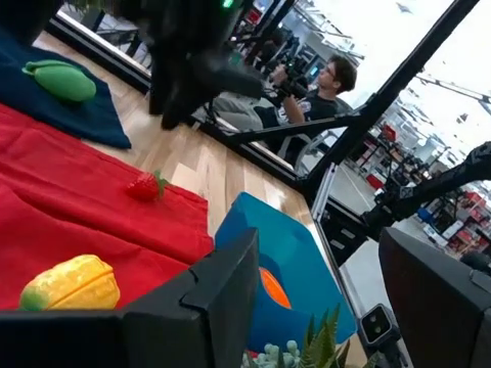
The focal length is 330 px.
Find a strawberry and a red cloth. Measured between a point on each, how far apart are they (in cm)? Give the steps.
Strawberry: pixel (144, 189), depth ≈ 39.0 cm
Red cloth: pixel (53, 213), depth ≈ 28.8 cm
Offset across the image ≈ 3.9 cm
Depth offset = 39.0 − 28.8 = 10.2 cm
Distance = √(offset across the image² + depth offset²) = √(3.9² + 10.2²) = 10.9 cm
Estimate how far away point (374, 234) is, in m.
0.956
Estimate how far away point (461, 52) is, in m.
3.791
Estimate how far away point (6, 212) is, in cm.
24.3
